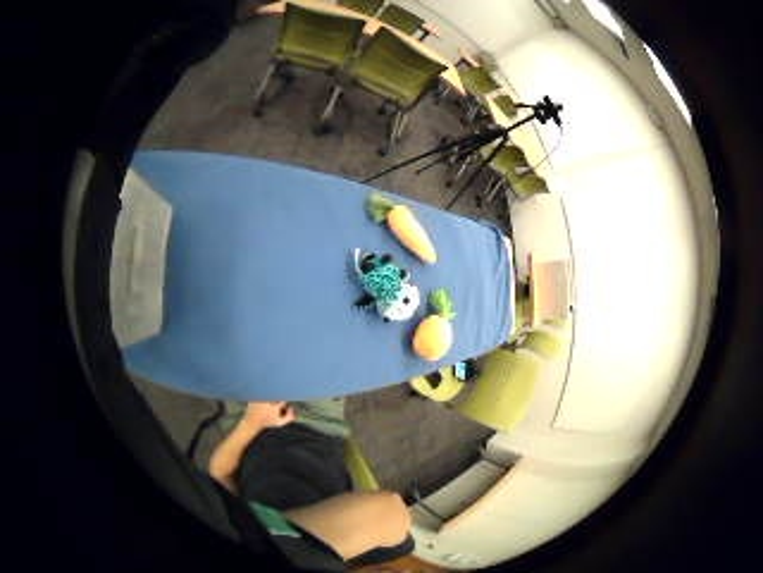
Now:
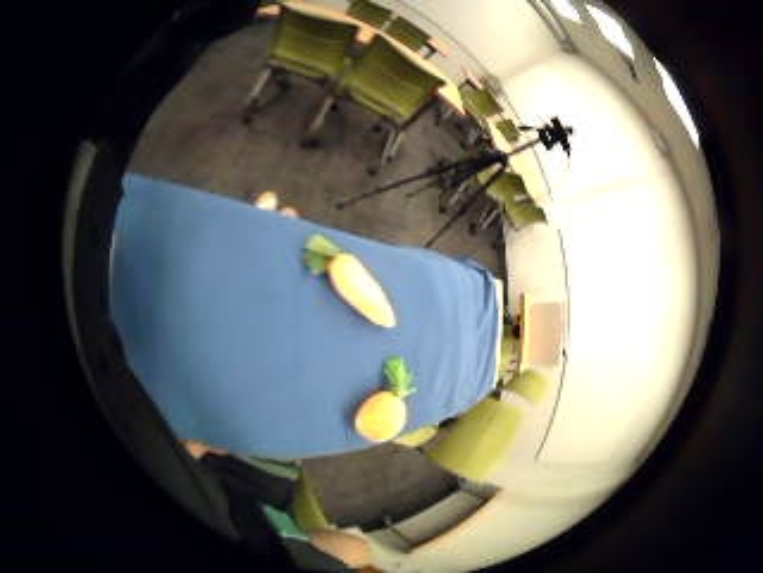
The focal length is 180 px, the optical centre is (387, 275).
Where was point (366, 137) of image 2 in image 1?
[372, 120]
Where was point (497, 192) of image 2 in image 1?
[499, 165]
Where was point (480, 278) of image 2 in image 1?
[492, 234]
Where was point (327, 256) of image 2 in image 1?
[387, 207]
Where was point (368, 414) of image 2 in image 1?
[423, 334]
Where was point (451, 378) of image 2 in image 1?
[478, 316]
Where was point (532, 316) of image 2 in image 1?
[539, 274]
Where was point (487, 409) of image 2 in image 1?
[507, 361]
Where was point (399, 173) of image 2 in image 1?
[407, 152]
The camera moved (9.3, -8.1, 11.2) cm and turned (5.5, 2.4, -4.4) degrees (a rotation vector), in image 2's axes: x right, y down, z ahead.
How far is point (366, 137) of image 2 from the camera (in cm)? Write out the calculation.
In image 1: (372, 120)
Lens distortion: too large to triangulate
Estimated depth ≈ 133.3 cm
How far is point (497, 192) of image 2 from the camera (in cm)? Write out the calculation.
In image 1: (499, 165)
Lens distortion: too large to triangulate
Estimated depth ≈ 150.5 cm
